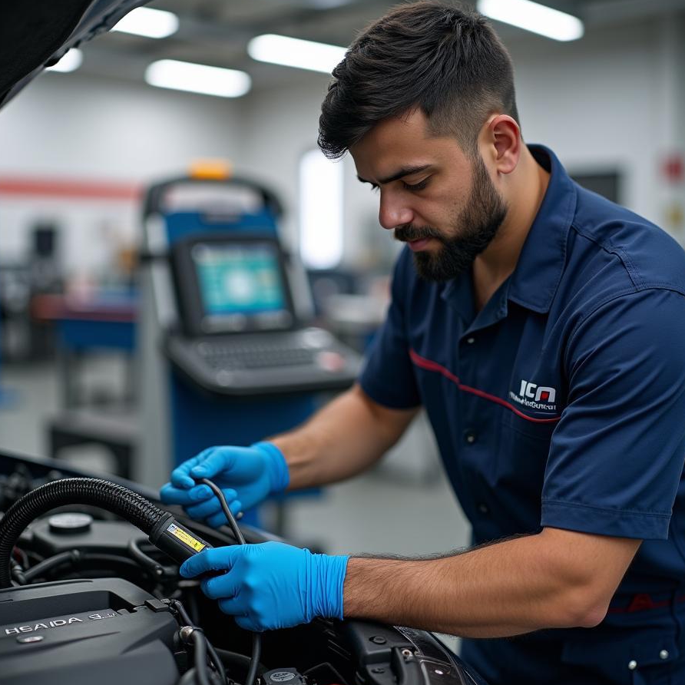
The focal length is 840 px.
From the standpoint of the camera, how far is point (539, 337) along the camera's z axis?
1.17m

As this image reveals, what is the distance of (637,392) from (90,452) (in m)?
4.41

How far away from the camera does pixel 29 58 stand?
2.97 feet

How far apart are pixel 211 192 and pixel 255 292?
32.5 feet

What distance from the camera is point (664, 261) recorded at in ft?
3.39

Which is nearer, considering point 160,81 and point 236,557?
point 236,557

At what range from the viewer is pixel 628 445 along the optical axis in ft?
3.06

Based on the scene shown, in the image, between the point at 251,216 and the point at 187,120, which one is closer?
the point at 251,216

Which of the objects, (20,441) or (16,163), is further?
(16,163)

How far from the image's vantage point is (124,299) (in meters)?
5.12

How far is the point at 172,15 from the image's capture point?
7.34m

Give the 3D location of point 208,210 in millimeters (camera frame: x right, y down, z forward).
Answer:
(-451, -443, 2844)

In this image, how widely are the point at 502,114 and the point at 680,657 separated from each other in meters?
0.79

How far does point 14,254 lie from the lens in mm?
10196

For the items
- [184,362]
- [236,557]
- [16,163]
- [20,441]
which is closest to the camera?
[236,557]

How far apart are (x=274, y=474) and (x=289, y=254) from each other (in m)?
1.66

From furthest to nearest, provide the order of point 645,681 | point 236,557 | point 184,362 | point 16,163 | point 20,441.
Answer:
point 16,163
point 20,441
point 184,362
point 645,681
point 236,557

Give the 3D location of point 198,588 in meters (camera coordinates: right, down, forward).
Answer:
(-0.18, 0.30, 1.03)

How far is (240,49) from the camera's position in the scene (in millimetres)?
9607

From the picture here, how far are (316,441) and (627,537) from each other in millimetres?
647

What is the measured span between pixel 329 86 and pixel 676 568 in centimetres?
81

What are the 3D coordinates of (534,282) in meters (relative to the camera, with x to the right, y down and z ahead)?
(0.27, -0.08, 1.18)

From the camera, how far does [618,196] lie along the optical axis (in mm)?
8672
